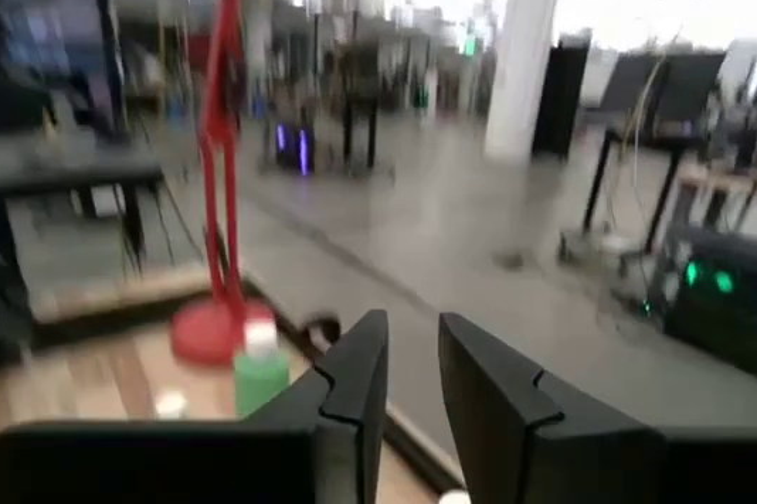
The fingertips would come level with the white cap at (260, 327) after a forward move of 0.260 m.
For a straight-on approach to the green bottle, shift the end effector 0.108 m left and 0.174 m down.
To line the gripper up with the white cap at (260, 327), it needs to move 0.110 m left.
